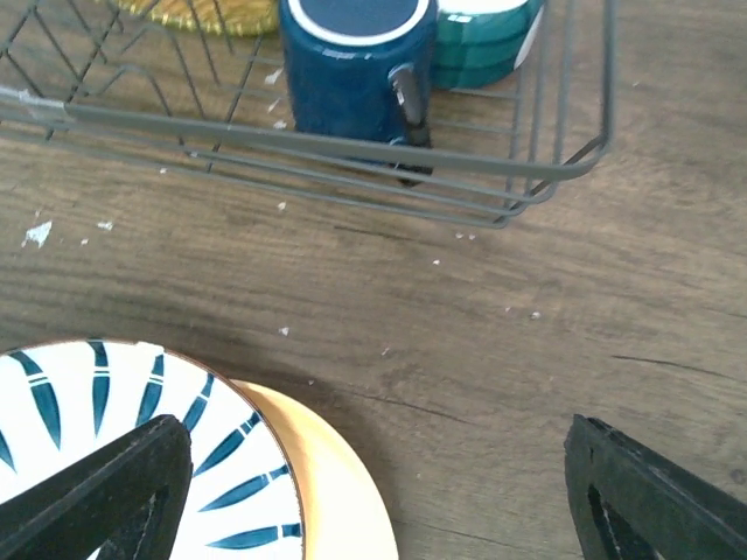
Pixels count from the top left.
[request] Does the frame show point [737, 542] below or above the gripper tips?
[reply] Below.
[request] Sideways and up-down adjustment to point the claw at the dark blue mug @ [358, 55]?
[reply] 1.0 centimeters left, 7.7 centimeters up.
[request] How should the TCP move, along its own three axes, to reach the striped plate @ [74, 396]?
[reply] 14.5 centimeters left, 7.0 centimeters down, 9.8 centimeters forward.
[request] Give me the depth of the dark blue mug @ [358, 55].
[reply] 21.7 centimeters.
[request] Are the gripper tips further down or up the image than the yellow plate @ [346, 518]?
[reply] Up.
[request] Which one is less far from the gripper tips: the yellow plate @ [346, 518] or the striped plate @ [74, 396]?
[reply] The yellow plate.
